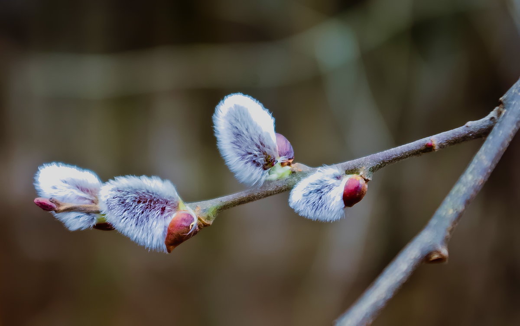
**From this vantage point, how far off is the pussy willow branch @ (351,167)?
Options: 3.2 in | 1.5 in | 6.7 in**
3.2 in

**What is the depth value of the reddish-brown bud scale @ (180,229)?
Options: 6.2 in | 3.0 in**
3.0 in

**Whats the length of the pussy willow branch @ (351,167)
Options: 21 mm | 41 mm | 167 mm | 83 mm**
83 mm

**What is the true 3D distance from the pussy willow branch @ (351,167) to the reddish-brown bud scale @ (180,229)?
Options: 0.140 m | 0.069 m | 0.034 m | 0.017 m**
0.034 m

